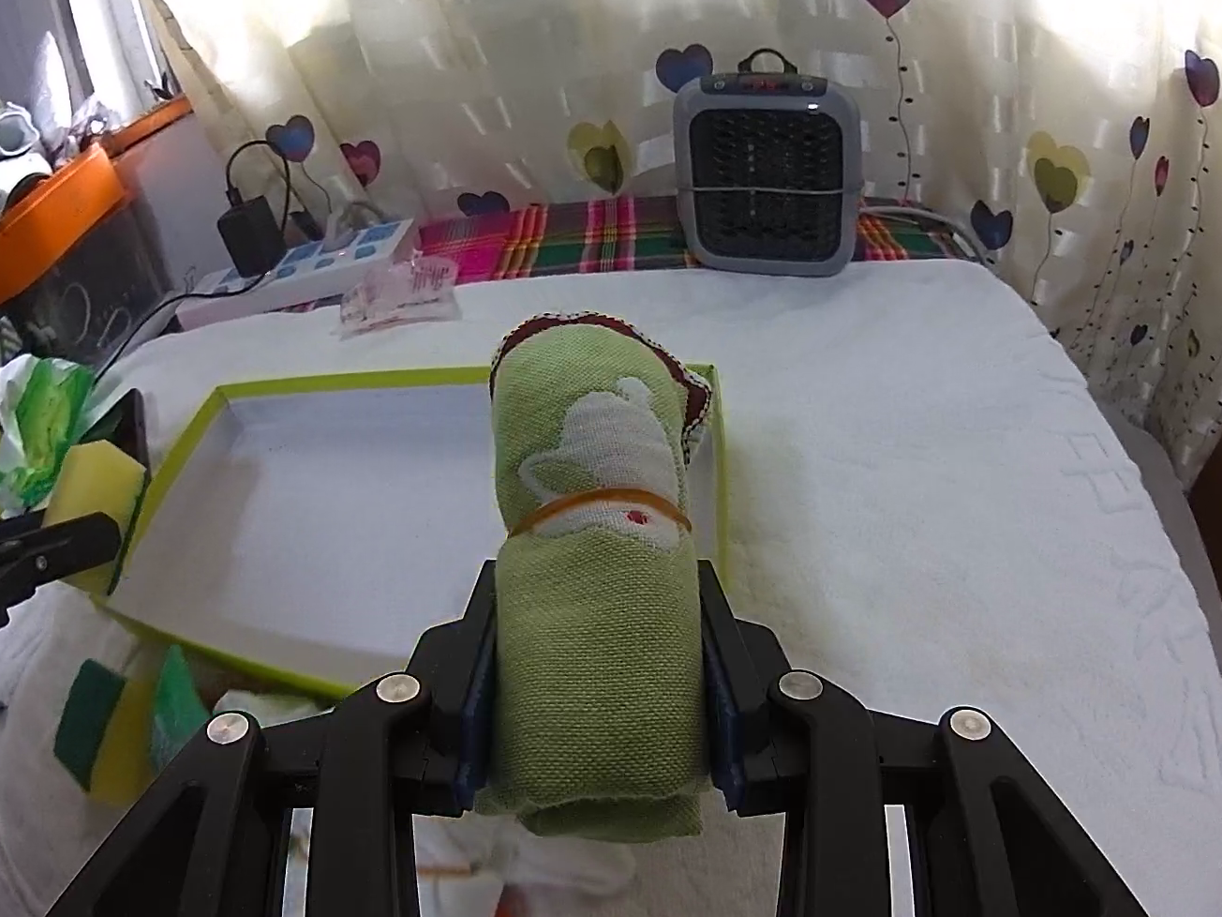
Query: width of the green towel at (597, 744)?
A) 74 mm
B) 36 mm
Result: B)
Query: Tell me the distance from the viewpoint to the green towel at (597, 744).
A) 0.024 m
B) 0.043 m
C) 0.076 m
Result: C)
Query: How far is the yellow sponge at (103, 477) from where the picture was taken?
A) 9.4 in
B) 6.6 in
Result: B)
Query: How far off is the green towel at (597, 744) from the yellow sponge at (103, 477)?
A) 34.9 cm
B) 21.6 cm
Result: B)
